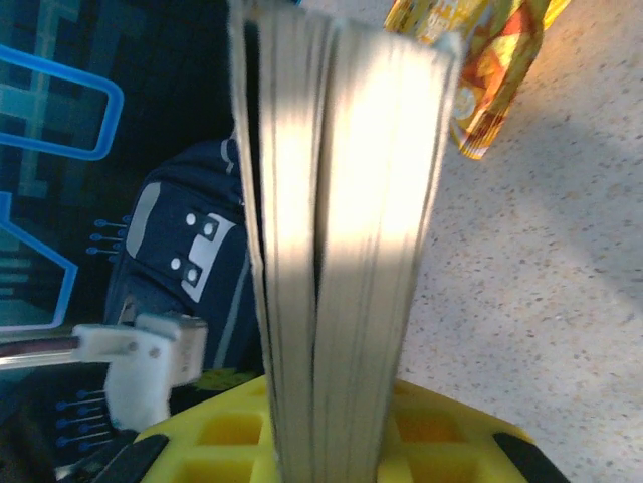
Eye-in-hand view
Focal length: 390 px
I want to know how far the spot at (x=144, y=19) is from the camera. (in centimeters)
44.6
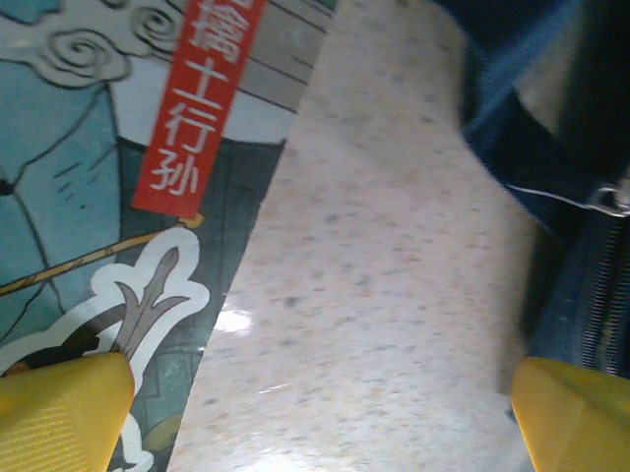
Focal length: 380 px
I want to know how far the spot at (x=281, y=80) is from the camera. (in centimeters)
8.5
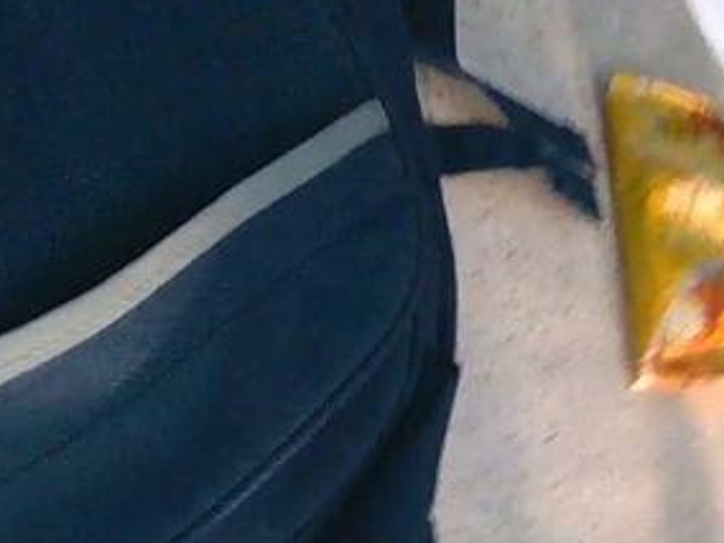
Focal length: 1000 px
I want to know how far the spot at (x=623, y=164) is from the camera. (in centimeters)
47.3
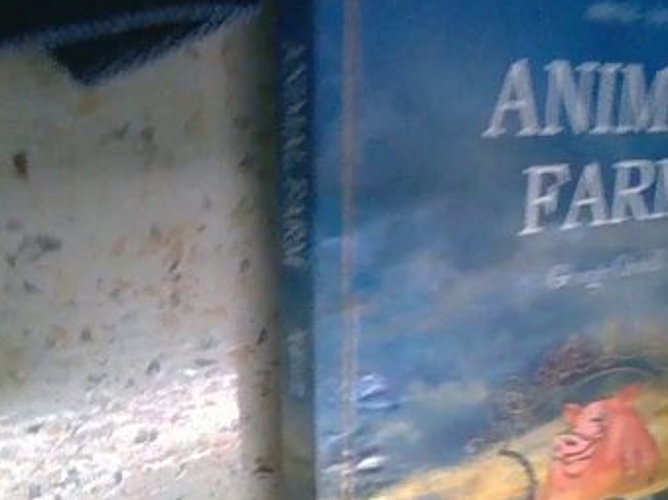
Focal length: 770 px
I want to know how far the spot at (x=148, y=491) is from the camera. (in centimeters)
13.2
